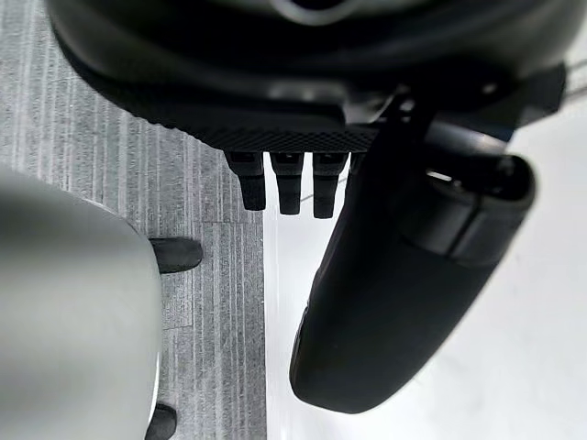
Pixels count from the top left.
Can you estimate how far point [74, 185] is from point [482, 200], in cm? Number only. 63.5
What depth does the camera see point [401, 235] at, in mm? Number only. 44
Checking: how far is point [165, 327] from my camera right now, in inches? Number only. 21.2
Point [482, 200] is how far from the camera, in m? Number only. 0.042
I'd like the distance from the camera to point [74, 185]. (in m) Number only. 0.489
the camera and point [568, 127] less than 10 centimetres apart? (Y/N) N
